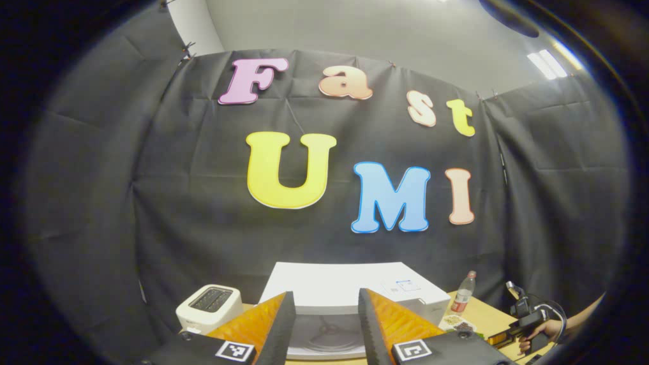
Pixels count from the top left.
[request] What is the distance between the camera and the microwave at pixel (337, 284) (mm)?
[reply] Approximately 439 mm.
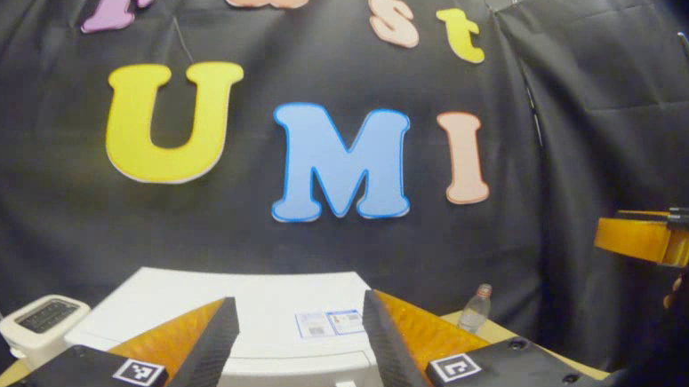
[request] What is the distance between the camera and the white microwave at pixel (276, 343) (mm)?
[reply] Approximately 286 mm.
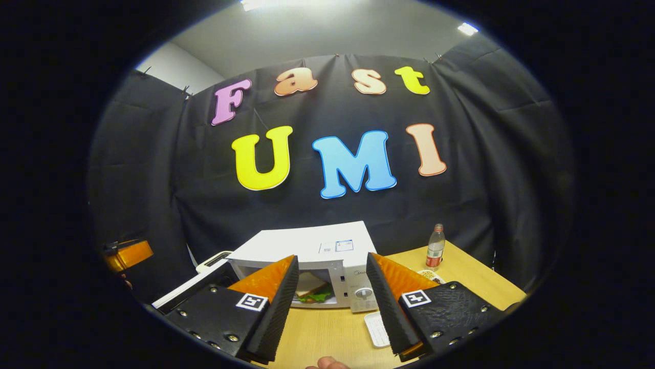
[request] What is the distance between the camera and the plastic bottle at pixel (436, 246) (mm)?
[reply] Approximately 441 mm.
